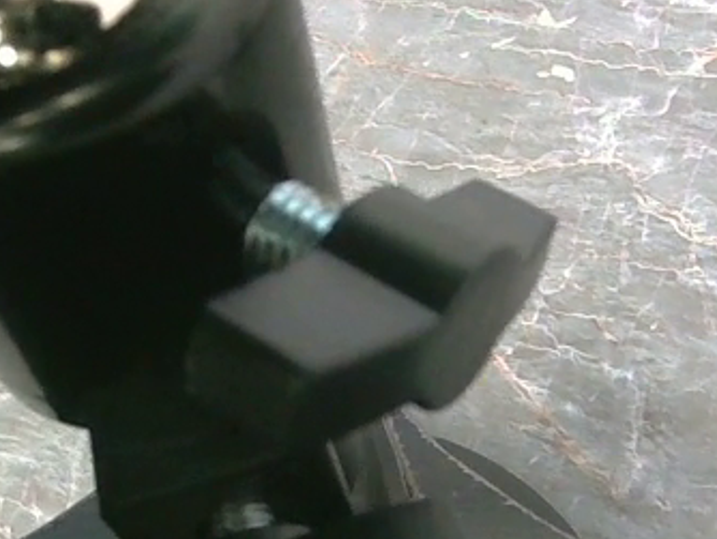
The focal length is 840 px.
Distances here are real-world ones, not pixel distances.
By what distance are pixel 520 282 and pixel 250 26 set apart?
2.9 cm

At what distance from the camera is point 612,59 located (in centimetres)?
26.9

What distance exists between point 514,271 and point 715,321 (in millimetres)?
171

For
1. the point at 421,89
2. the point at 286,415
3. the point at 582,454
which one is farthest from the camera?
the point at 421,89

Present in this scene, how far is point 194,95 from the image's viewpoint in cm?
6.2

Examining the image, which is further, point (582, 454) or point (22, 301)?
point (582, 454)

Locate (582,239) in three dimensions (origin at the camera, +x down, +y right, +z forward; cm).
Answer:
(-0.8, 6.1, 23.5)

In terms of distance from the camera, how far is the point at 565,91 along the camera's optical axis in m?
0.265

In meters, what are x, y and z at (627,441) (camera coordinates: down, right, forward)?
(0.041, 0.064, 0.203)

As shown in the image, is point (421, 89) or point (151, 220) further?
point (421, 89)

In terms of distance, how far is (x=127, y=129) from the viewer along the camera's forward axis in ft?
0.199

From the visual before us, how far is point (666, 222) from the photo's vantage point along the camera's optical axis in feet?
0.770

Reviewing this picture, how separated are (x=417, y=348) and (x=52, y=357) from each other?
0.115ft

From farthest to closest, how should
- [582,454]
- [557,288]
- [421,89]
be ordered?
1. [421,89]
2. [557,288]
3. [582,454]

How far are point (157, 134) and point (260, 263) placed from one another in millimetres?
14

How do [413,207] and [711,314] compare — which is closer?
[413,207]

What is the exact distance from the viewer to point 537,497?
19.2cm

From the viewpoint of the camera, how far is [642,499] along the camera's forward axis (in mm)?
195

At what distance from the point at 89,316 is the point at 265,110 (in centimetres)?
2.3

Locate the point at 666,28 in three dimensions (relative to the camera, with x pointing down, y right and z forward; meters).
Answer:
(-0.077, 0.098, 0.274)

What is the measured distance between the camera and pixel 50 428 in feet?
0.725

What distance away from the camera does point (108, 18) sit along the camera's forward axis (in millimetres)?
62
